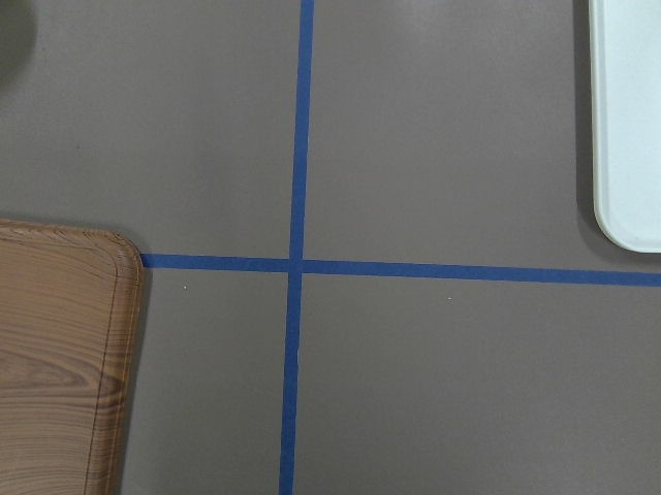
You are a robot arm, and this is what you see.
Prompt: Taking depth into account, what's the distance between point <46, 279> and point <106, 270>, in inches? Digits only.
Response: 1.6

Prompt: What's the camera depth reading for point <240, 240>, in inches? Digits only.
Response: 13.8

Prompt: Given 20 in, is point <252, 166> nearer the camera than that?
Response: yes

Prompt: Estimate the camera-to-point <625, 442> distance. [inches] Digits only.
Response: 13.5

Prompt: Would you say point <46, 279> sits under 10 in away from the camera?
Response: no

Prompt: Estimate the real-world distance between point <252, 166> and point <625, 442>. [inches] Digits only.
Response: 13.2

